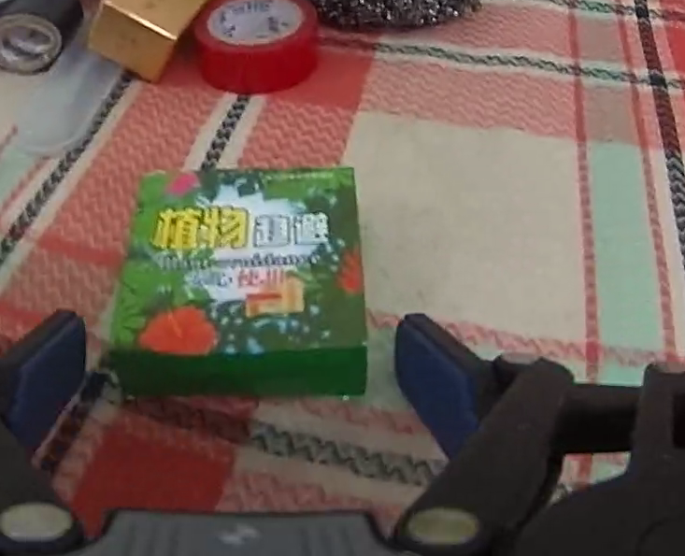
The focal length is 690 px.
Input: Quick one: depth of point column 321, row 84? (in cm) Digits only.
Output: 24.8
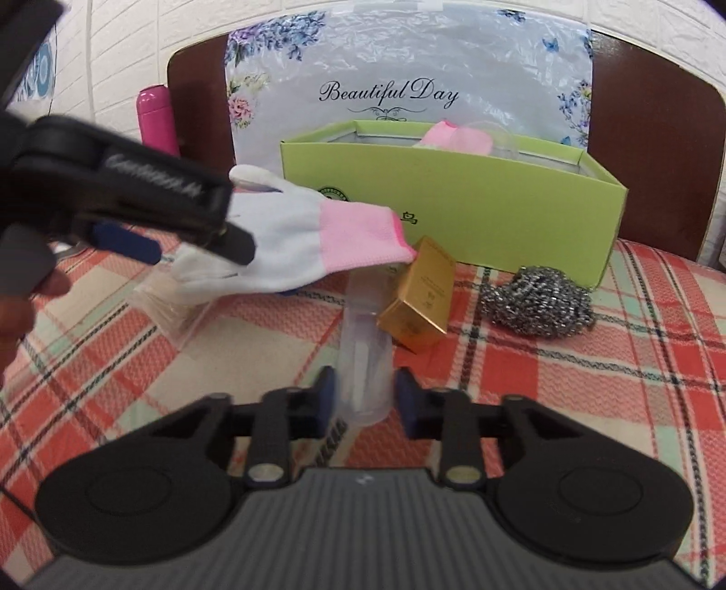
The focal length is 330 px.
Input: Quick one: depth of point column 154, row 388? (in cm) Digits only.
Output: 16.3
